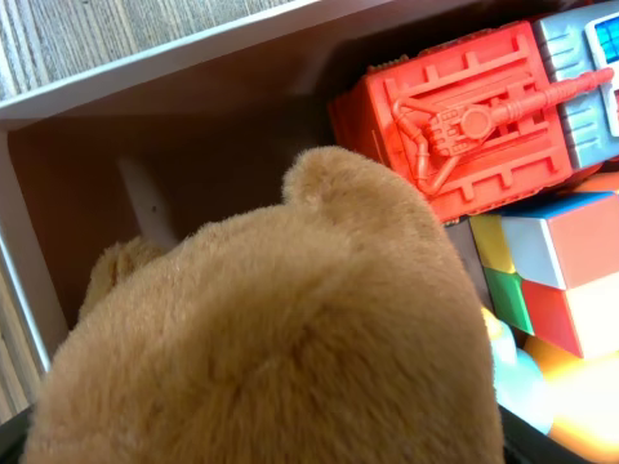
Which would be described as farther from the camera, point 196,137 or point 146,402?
point 196,137

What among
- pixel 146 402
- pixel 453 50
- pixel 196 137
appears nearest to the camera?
pixel 146 402

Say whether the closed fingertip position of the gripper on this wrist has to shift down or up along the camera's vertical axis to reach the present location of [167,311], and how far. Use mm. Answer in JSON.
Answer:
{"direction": "up", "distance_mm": 23}

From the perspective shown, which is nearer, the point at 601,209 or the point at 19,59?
the point at 601,209

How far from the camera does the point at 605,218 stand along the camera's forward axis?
5.44 inches

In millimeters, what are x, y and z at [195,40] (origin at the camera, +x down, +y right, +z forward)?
(-38, -23, 80)

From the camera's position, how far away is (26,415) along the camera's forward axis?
0.205ft

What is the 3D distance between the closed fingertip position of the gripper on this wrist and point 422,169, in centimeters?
7.0

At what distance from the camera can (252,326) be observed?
0.059 m

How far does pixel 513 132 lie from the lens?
0.125 metres

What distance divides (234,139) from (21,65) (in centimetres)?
9.3

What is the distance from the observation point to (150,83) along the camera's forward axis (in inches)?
3.56

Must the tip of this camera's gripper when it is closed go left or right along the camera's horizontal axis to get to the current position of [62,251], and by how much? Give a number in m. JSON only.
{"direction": "left", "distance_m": 0.052}

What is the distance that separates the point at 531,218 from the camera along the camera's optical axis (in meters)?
0.142

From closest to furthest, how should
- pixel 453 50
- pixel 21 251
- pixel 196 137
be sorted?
1. pixel 21 251
2. pixel 453 50
3. pixel 196 137

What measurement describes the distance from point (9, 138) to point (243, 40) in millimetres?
55

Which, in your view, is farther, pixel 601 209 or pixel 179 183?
pixel 179 183

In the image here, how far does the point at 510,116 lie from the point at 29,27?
0.596ft

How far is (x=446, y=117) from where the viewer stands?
118mm

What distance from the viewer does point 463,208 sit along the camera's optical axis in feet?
0.410

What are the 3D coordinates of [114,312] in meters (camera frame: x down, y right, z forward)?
(0.012, -0.030, 0.061)

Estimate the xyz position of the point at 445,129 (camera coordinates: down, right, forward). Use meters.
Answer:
(-0.028, 0.037, 0.118)

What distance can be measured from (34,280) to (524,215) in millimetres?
145

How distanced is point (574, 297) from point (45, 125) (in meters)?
0.160

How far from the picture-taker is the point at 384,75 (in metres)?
0.119

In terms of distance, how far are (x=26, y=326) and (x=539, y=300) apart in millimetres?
205

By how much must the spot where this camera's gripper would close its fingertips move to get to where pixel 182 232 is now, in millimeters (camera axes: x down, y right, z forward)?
(-34, -45, 78)
